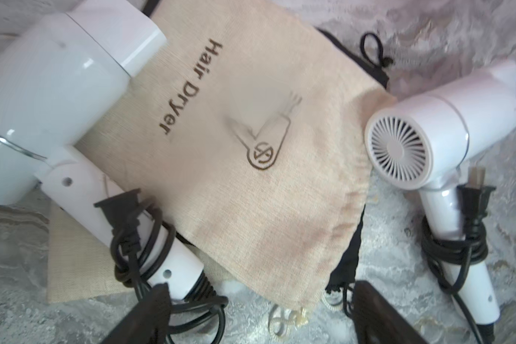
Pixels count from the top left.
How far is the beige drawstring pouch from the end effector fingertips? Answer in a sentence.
The straight-line distance between the gripper tips and the beige drawstring pouch is 14.8 cm.
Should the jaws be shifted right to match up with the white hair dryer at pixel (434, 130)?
Yes
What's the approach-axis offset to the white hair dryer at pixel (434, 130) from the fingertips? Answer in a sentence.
The approach depth from the fingertips to the white hair dryer at pixel (434, 130) is about 11.4 cm.
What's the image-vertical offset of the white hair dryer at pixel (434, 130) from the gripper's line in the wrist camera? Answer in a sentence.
In the eye-in-hand camera, the up/down gap between the gripper's aim and the white hair dryer at pixel (434, 130) is 1.6 cm up.
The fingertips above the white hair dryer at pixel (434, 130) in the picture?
No.
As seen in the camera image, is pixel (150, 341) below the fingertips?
Yes.
